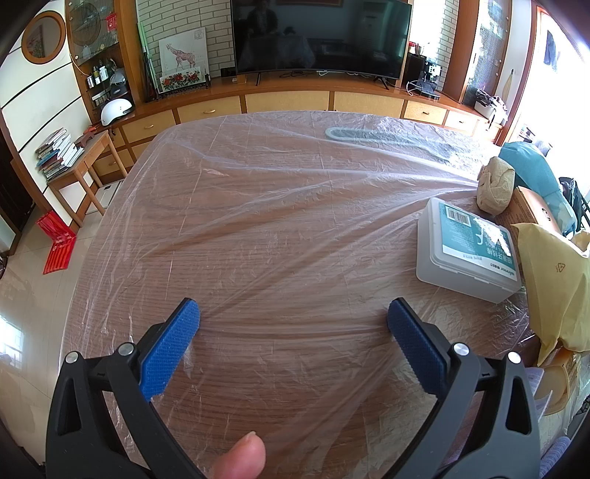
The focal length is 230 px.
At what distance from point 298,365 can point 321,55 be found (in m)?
1.715

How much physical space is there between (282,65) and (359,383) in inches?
66.64

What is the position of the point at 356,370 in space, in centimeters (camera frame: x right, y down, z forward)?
(3.0, 6.0, 9.0)

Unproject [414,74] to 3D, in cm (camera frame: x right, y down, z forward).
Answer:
(97.1, -132.9, 123.4)

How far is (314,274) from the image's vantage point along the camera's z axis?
0.121 metres

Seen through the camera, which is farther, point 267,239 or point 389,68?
point 389,68

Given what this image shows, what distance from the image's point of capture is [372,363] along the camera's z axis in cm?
9.2

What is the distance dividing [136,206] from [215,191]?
7.1 centimetres

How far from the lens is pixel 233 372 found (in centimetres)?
9.0

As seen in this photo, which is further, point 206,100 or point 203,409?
point 206,100

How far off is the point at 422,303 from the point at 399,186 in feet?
0.323

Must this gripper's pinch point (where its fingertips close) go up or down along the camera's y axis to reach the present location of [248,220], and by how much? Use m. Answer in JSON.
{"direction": "up", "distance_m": 0.048}

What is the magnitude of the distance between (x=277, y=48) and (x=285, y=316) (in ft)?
5.377

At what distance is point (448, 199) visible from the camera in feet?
0.522

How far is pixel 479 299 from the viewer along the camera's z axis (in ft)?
0.353

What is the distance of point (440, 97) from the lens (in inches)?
55.44

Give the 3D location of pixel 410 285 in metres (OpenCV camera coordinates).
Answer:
(0.068, 0.025, 0.116)

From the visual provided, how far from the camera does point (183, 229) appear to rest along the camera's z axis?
0.139 m

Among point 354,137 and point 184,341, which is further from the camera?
point 354,137

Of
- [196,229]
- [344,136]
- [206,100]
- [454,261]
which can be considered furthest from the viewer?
[206,100]

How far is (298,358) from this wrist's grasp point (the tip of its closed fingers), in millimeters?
41

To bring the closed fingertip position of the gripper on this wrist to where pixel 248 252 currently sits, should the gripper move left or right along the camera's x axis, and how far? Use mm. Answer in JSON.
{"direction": "left", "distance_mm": 25}

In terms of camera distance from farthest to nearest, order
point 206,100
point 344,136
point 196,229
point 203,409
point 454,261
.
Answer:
point 206,100 > point 344,136 > point 196,229 > point 454,261 > point 203,409

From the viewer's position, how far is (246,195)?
157mm

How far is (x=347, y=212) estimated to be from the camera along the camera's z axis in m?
0.147

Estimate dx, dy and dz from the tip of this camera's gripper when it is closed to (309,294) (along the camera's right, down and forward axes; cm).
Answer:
(0.9, -0.7, -1.6)
